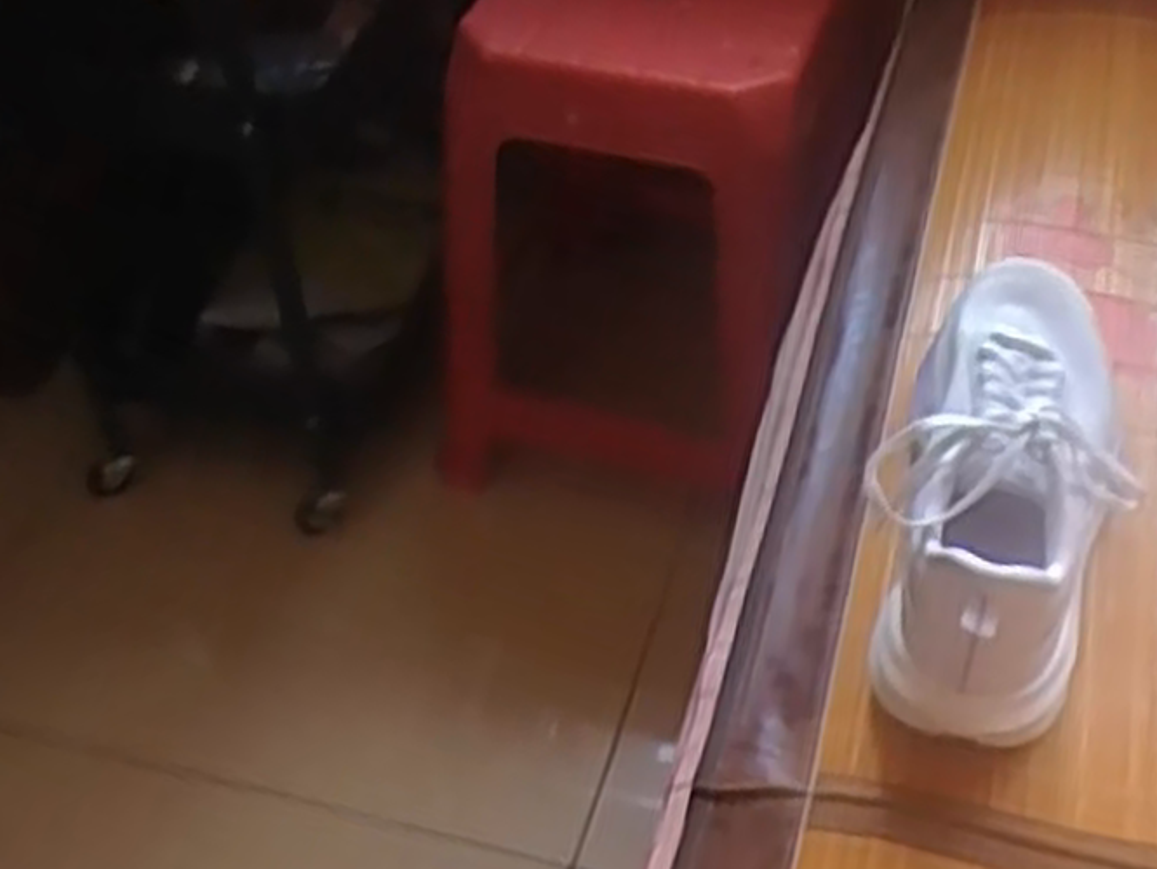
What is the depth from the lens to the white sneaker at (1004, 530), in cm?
63.6
